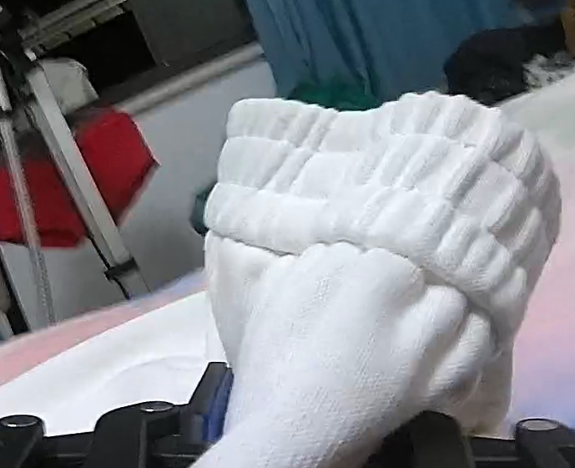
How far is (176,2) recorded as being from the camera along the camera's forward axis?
1768 mm

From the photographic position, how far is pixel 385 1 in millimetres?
1658

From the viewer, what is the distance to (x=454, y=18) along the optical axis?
1685 mm

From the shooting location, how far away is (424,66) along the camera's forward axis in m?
1.703

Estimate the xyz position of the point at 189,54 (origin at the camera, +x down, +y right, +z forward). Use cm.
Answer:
(-51.6, -28.1, 173.5)

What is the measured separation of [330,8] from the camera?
5.380 feet

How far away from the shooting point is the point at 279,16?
63.56 inches

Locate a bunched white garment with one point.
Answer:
[375,229]

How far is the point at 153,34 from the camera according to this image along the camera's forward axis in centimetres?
177.7

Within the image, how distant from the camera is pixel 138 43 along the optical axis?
5.871ft

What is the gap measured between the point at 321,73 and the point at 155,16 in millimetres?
545

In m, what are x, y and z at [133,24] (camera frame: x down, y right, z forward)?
(-0.634, -0.464, 1.779)
